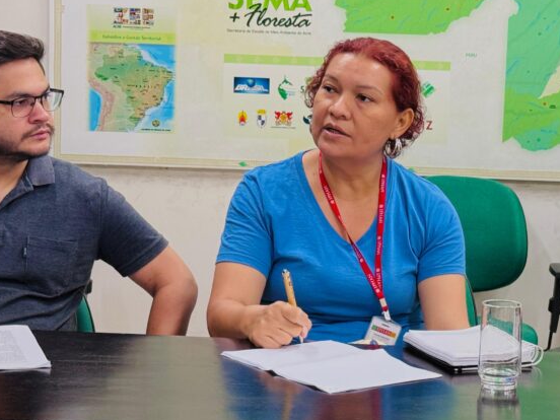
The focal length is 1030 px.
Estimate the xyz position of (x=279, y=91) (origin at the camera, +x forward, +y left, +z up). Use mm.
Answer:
(3613, 1, 414)

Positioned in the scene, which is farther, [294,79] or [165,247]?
[294,79]

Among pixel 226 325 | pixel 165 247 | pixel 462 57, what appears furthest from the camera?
pixel 462 57

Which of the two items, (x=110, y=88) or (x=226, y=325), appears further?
(x=110, y=88)

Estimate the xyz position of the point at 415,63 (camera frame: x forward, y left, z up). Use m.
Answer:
(3.57, -0.47, 0.51)

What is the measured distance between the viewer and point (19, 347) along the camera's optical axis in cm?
187

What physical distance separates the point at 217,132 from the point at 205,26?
14.5 inches

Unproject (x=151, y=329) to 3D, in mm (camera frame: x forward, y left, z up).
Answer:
(2492, 307, -286)

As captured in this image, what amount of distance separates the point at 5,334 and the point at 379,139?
94cm

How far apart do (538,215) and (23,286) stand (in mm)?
1956

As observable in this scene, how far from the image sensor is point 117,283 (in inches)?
150

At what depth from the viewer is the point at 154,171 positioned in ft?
12.2

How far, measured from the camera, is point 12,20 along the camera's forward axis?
12.1 ft

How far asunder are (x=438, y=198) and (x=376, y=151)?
18cm

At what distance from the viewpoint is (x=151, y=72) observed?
3638mm

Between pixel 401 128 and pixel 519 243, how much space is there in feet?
3.48

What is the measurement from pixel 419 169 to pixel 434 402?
6.85ft

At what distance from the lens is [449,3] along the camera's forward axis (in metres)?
3.53

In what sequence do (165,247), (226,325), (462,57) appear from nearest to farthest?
1. (226,325)
2. (165,247)
3. (462,57)

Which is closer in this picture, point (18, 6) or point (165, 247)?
point (165, 247)

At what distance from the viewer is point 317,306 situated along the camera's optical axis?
2.28 metres

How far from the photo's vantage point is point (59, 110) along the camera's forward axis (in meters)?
3.68

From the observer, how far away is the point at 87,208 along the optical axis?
8.11 ft
